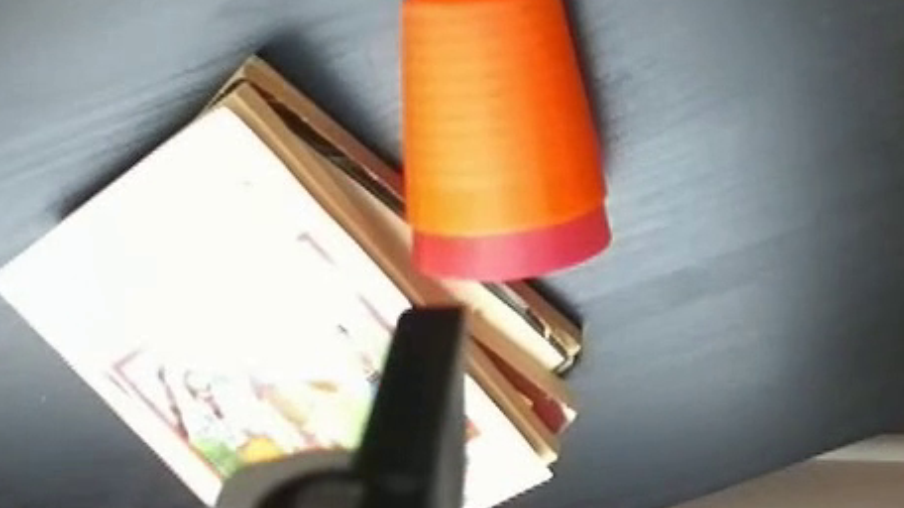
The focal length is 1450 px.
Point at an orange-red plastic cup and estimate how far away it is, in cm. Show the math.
Position in the image: (502, 165)
Endpoints: (403, 137), (590, 113)
Size in pixels = sqrt((590 - 403)^2 + (137 - 113)^2) = 189 px
True size ≈ 6.7 cm
Distance = focal length * true size / size in pixels = 1450 * 6.7 / 189 = 51.4 cm
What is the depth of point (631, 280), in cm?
60.8
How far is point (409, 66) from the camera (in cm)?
52.5
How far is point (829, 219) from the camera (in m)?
0.596
